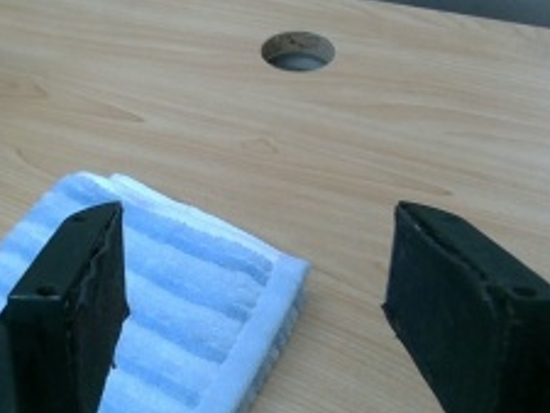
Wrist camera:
Looking at this photo, what's the depth of the surface at (187,304) (centimeters)?
20.8 centimetres.

am i right that the surface at (463,399) is further from camera than the surface at (162,57)
(yes/no)
No.

What depth does the camera see the surface at (196,367) at (centimeters)?
19.1 centimetres.

Camera distance of the surface at (135,211) (centimeters)?
23.2 centimetres.

